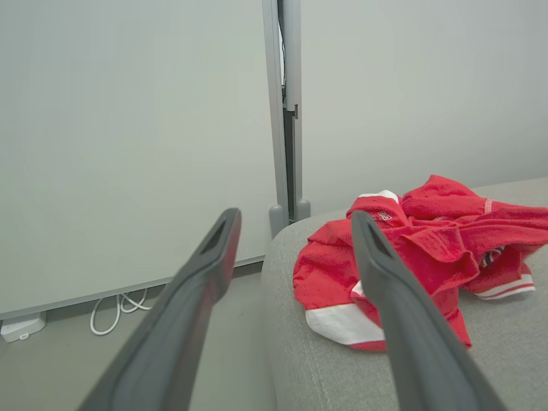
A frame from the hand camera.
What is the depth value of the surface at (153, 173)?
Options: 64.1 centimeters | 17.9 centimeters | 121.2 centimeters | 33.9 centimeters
64.1 centimeters

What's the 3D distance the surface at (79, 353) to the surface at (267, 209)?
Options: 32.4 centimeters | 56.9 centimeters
56.9 centimeters

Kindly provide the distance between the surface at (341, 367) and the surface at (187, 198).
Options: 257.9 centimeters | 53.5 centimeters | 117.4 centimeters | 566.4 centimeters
53.5 centimeters

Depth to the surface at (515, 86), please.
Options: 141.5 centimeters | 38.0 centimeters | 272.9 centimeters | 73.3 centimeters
73.3 centimeters

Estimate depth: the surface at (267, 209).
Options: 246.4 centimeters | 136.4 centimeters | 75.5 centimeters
75.5 centimeters

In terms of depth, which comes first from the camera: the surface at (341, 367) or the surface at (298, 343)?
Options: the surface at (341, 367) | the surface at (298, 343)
the surface at (341, 367)

